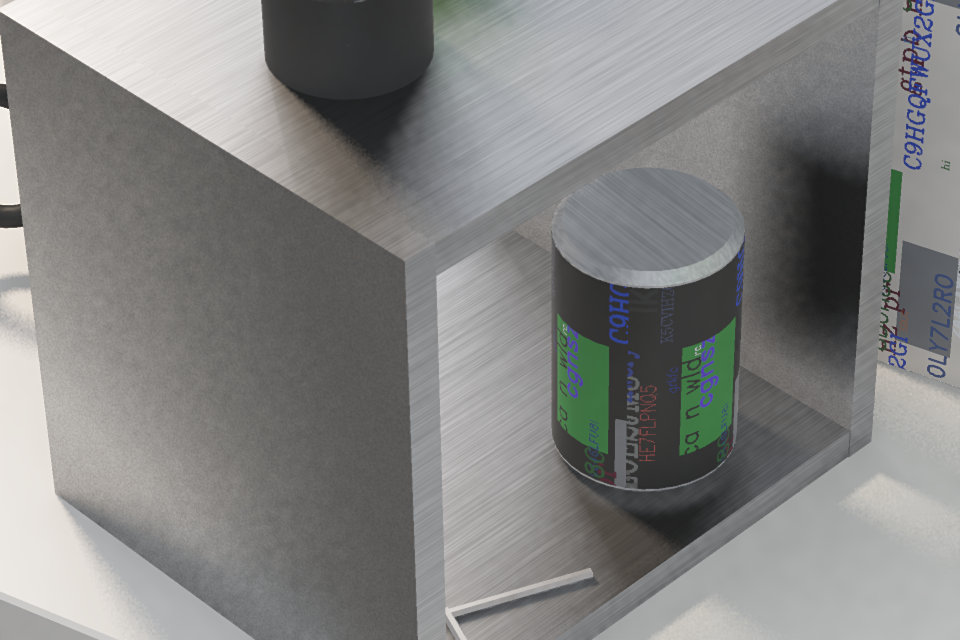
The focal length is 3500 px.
depth at pixel (817, 257):
4.5 feet.
depth at the can @ (646, 328):
4.3 feet.
depth at pixel (502, 247):
4.9 feet.
depth at pixel (611, 203):
4.4 feet.
depth at the hex key @ (510, 598):
4.4 feet.
depth at pixel (203, 373):
4.2 feet.
pixel (145, 241) depth value:
4.1 feet.
depth reading for pixel (959, 311):
4.7 feet.
